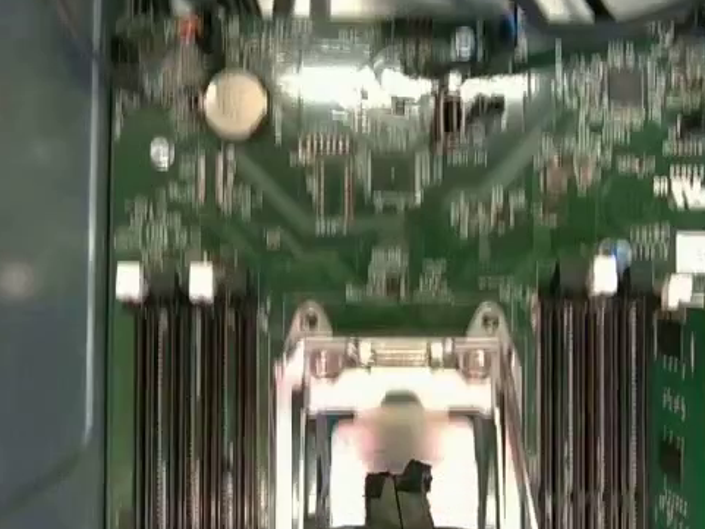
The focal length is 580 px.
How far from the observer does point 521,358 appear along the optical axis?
181 millimetres

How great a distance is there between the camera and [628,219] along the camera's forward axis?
183mm

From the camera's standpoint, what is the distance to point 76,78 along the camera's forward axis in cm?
16.6

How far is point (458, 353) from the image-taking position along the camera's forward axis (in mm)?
177

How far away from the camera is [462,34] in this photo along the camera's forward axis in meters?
0.184

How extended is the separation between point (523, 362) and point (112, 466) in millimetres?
131

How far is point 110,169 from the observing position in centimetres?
18.3

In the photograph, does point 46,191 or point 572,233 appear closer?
point 46,191

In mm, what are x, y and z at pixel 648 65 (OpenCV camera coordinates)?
(95, -64, 183)

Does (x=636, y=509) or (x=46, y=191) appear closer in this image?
(x=46, y=191)

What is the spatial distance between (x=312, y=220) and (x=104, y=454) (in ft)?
0.320

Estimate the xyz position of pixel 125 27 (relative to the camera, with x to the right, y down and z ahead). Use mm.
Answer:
(-71, -75, 181)

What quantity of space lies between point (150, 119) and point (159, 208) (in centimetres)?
2.8

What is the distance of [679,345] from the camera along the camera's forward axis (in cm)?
16.2

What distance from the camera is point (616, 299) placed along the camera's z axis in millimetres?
176

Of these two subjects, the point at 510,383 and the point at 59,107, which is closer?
the point at 59,107

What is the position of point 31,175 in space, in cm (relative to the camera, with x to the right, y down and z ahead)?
(-8.0, -2.2, 14.4)

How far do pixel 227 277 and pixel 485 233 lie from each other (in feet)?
0.263

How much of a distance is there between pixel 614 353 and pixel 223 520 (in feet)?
0.430

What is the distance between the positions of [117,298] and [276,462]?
0.070m

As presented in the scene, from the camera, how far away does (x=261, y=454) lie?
17.9 cm
